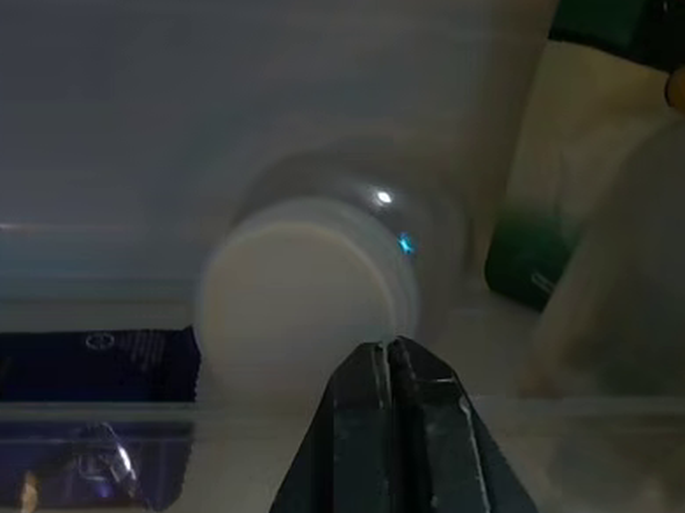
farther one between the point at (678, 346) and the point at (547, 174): the point at (547, 174)
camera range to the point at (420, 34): 0.21 m
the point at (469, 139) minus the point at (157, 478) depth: 0.09 m
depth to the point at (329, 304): 0.11 m
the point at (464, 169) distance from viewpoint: 0.24 m
